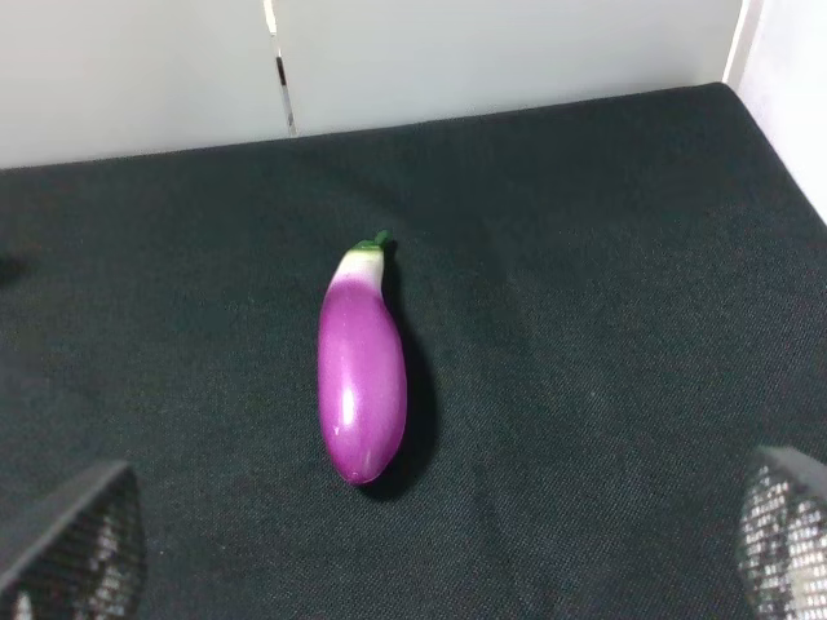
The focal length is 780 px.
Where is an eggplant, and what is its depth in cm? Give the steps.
Pixel: (362, 364)
Endpoints: (317, 359), (403, 357)
Apparent size = √((403 - 317)² + (359 - 357)²) = 86 px
Actual size ≈ 5.0 cm
Depth = focal length · actual size / apparent size = 780 · 5.0 / 86 = 45.3 cm
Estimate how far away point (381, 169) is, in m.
0.623
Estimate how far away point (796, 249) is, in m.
0.545
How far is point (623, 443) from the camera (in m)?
0.444
